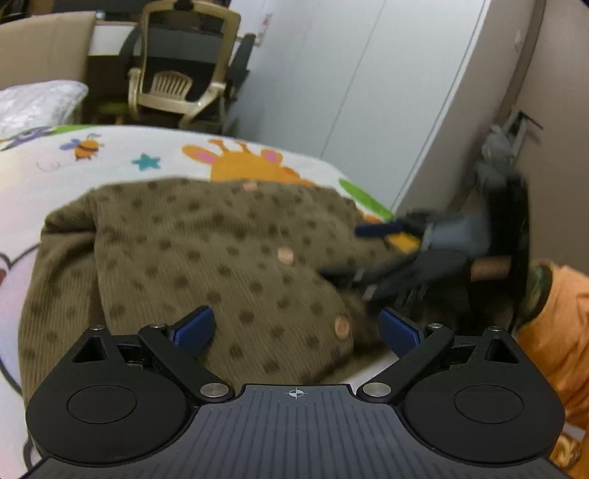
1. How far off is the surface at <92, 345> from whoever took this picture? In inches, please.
about 2.9 inches
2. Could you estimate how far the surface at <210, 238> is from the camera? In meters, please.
about 0.198 meters
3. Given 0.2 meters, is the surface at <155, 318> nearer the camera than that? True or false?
true
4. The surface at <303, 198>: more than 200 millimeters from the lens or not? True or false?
true
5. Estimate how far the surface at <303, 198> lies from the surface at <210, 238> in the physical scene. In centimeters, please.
about 12.4 centimeters
